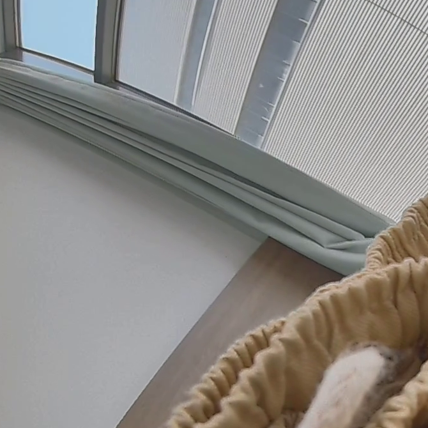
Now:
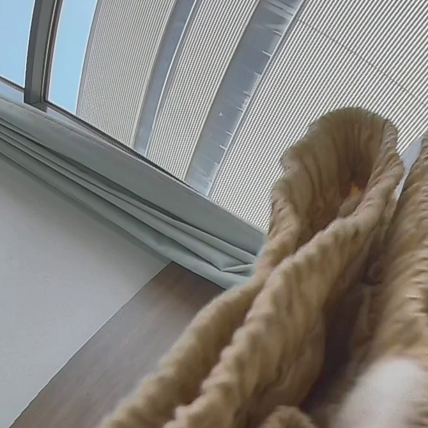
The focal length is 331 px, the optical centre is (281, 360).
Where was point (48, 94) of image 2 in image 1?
[118, 75]
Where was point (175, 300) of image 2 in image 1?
[277, 277]
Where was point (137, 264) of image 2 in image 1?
[235, 242]
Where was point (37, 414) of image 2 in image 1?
[156, 395]
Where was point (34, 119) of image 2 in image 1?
[112, 99]
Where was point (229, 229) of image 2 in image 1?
[330, 205]
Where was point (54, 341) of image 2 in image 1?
[162, 322]
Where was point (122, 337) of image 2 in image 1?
[231, 316]
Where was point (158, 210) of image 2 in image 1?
[255, 188]
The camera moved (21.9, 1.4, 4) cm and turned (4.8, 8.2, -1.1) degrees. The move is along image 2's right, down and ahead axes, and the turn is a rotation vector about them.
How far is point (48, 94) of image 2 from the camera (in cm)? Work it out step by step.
In image 1: (118, 75)
Lens distortion: too large to triangulate
Depth by eye ≈ 111.3 cm
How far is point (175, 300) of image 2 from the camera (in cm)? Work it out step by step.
In image 1: (277, 277)
Lens distortion: too large to triangulate
Depth by eye ≈ 126.6 cm
